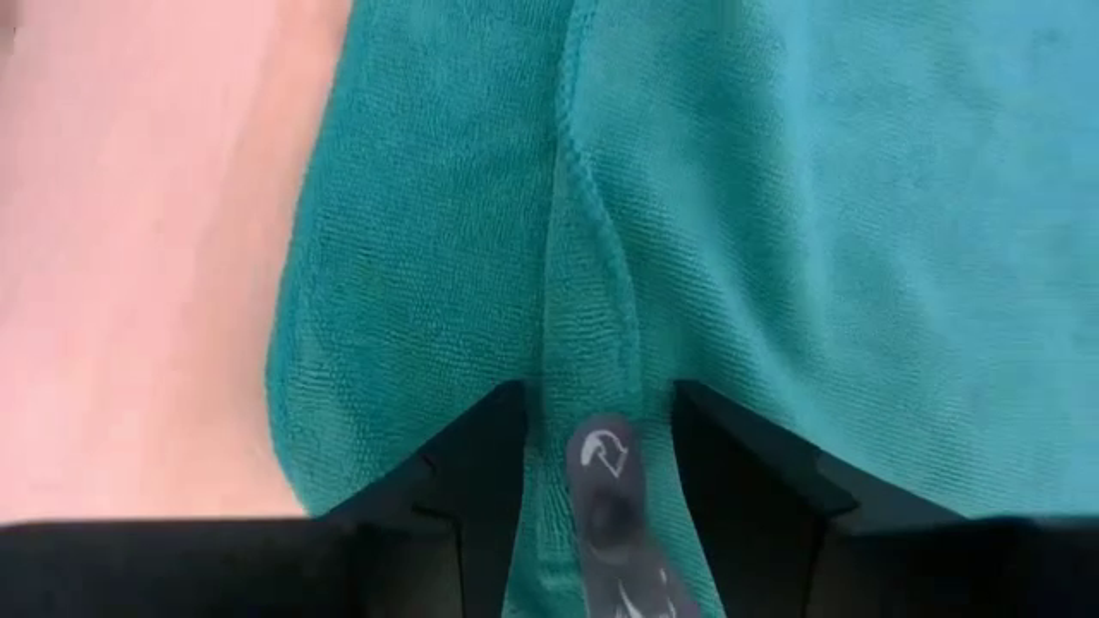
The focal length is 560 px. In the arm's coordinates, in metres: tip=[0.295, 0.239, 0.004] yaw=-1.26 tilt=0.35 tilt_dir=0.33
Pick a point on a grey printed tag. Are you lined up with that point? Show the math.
Grey printed tag: at (636, 589)
Going straight down, the gripper lands at: (605, 411)
Gap right in the picture ≈ 0.006 m
Gap up in the picture ≈ -0.034 m
Picture right, in the arm's axes = (cos(yaw), sin(yaw)) = (cos(-1.26), sin(-1.26)) = (0.306, -0.952)
Picture up, in the arm's axes = (-sin(yaw), cos(yaw)) = (0.952, 0.306)
Move = gap right × picture right + gap up × picture up = 0.006 × (0.306, -0.952) + (-0.034) × (0.952, 0.306) = (-0.031, -0.016) m
Target = tip + move = (0.295, 0.239) + (-0.031, -0.016) = (0.264, 0.223) m
Length of the move = √((-0.031)² + (-0.016)²) = 0.035 m
Lined up (within 0.02 m)? 0.035 ≥ 0.02, so no
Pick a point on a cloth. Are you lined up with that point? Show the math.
Cloth: at (746, 196)
Going straight down, the gripper lands at: (605, 411)
Gap right in the picture ≈ 0.029 m
Gap up in the picture ≈ 0.043 m
Picture right, in the arm's axes = (cos(yaw), sin(yaw)) = (cos(-1.26), sin(-1.26)) = (0.306, -0.952)
Picture up, in the arm's axes = (-sin(yaw), cos(yaw)) = (0.952, 0.306)
Move = gap right × picture right + gap up × picture up = 0.029 × (0.306, -0.952) + 0.043 × (0.952, 0.306) = (0.050, -0.014) m
Target = tip + move = (0.295, 0.239) + (0.050, -0.014) = (0.345, 0.225) m
Length of the move = √(0.050² + (-0.014)²) = 0.052 m
Lined up (within 0.02 m)? 0.052 ≥ 0.02, so no
